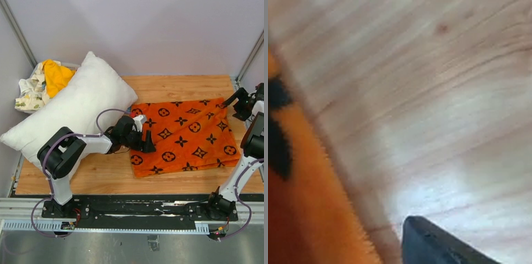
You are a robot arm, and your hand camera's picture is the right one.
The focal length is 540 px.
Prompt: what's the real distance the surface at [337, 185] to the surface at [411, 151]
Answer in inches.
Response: 1.1 inches

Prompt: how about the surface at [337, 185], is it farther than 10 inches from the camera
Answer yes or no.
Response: no

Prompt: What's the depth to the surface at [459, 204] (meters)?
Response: 0.172 meters

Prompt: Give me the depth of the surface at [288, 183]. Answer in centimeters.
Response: 17.8 centimeters

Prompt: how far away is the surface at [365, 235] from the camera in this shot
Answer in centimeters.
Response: 17.9 centimeters

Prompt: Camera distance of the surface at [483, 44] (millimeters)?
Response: 159 millimeters

